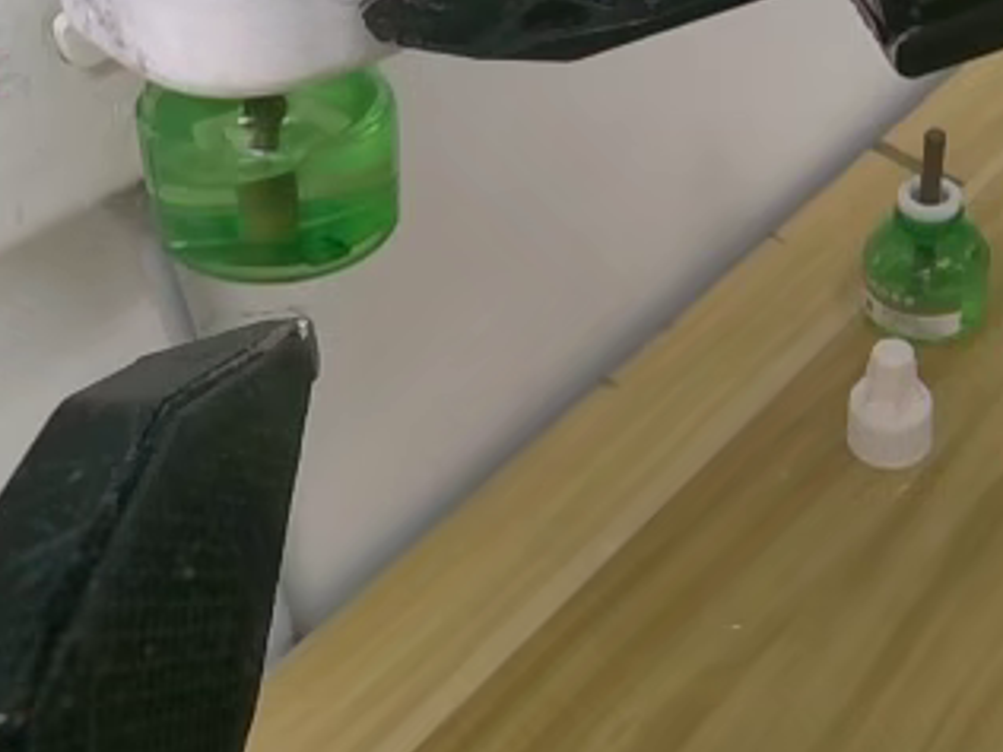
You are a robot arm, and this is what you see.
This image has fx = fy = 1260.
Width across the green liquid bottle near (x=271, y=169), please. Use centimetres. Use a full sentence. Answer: Side to side, the width of the green liquid bottle near (x=271, y=169) is about 3.8 centimetres.
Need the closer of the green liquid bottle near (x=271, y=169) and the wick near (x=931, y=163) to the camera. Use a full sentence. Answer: Comparing the green liquid bottle near (x=271, y=169) and the wick near (x=931, y=163), the smaller distance from the camera belongs to the green liquid bottle.
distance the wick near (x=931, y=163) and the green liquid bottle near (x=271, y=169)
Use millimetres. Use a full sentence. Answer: Measured point to point, the wick near (x=931, y=163) and the green liquid bottle near (x=271, y=169) are 290 millimetres apart.
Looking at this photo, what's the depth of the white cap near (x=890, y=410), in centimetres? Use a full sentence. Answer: The z-distance from the camera to the white cap near (x=890, y=410) is 40.4 centimetres.
